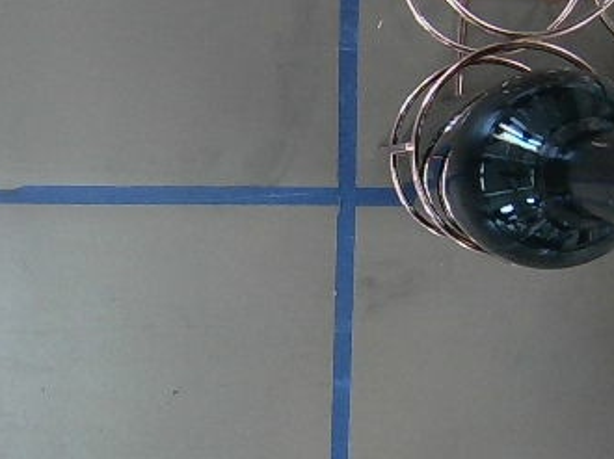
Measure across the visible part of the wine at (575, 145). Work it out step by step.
Physical span ≈ 6.4 cm
Endpoints: (556, 72), (604, 251)
Span in pixels = sqrt((604 - 556)^2 + (251 - 72)^2) = 185 px
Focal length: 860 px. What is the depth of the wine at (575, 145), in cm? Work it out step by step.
Distance from the camera = focal length * physical span / span in pixels = 860 * 6.4 / 185 = 29.8 cm
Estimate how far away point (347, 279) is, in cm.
46.8
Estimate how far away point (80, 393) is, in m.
0.478
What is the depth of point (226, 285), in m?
0.468
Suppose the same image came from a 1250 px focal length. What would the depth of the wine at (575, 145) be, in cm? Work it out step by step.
Distance from the camera = focal length * physical span / span in pixels = 1250 * 6.4 / 185 = 43.2 cm
